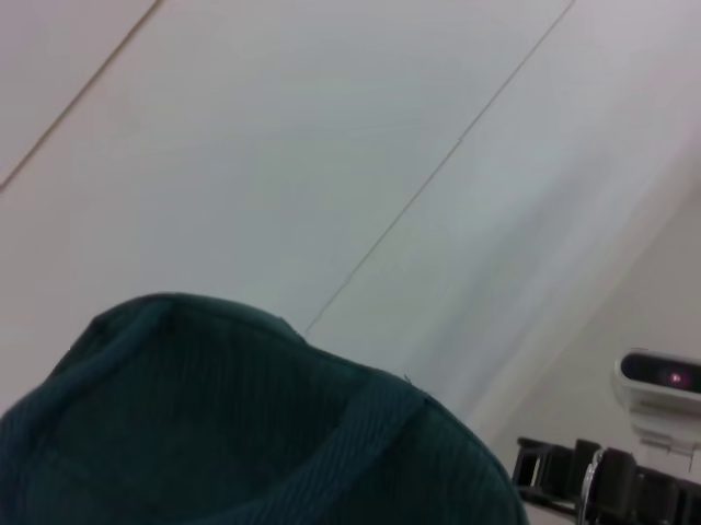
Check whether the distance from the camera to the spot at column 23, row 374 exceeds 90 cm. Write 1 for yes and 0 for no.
0
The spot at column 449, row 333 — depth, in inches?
40.0 in or so.
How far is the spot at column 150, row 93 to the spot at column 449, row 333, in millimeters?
Roughly 697 mm in a straight line.
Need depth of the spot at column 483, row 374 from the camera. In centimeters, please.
Estimated at 128.3 cm.
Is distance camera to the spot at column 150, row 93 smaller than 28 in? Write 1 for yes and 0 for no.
1
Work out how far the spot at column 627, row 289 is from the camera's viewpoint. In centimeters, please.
The camera is 173.9 cm from the spot at column 627, row 289.
